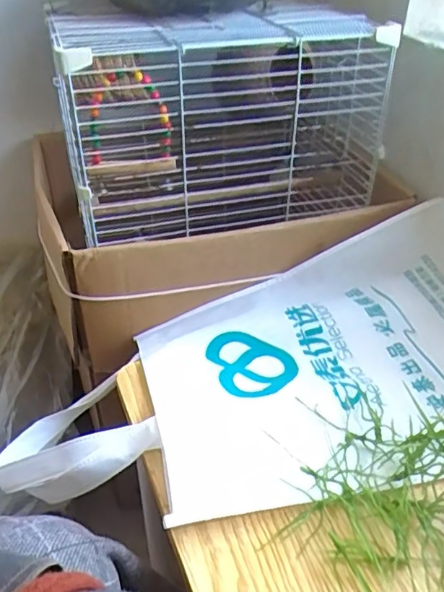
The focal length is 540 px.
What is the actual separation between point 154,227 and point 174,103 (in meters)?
0.139

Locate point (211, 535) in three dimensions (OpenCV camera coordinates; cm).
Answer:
(-0.7, 16.4, 36.3)

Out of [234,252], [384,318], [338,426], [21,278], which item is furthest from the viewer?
[21,278]

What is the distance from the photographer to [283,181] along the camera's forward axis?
0.653 meters

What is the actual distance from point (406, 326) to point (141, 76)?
1.220 feet

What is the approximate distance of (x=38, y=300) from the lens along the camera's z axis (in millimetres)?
801

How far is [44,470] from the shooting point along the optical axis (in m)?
0.435

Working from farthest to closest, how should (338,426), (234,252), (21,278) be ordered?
(21,278)
(234,252)
(338,426)

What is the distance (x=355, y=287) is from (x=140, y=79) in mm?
317

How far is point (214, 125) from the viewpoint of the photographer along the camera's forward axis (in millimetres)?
588

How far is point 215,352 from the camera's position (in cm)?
50.7

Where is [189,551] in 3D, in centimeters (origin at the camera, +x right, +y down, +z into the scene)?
(-2.2, 17.3, 35.8)

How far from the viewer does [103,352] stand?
62.8cm

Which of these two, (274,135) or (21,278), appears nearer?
(274,135)

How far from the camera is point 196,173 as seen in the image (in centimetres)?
61.0

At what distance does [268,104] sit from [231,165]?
0.253 ft

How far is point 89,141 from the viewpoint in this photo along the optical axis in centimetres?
56.9

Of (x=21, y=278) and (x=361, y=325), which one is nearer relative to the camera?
(x=361, y=325)

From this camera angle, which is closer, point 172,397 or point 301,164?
point 172,397

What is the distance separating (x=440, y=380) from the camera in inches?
18.81

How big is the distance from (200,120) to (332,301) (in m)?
0.239

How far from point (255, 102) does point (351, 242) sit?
0.190 m

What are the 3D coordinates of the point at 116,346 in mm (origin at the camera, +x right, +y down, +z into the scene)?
(-123, 60, 624)
